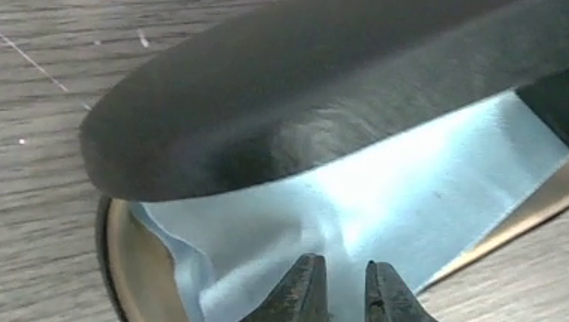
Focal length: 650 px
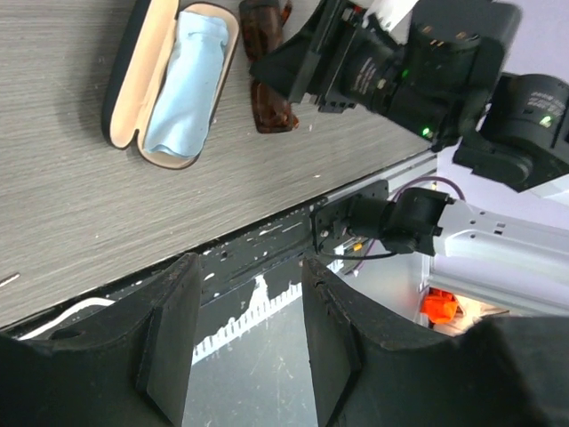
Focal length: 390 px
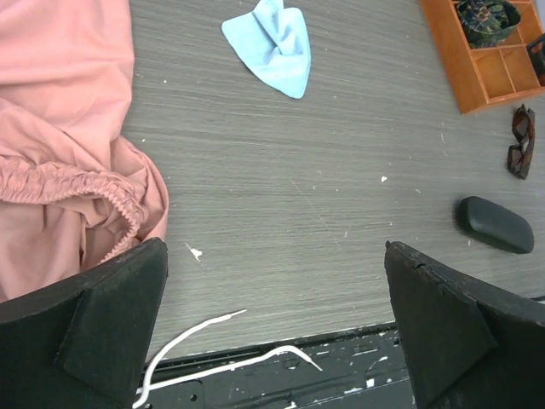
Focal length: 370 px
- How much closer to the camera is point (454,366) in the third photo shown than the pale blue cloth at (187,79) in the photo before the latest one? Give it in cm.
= 26.1
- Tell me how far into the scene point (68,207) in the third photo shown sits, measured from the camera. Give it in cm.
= 30.3
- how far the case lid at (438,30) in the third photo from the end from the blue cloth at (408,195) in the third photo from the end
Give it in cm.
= 9.5
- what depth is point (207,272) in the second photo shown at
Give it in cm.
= 43.2
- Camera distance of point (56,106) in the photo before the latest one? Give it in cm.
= 29.4
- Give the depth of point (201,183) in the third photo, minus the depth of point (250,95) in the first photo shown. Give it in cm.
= 31.3
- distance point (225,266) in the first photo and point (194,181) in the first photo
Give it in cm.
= 7.0
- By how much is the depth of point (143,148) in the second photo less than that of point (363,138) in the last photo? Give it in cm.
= 16.7
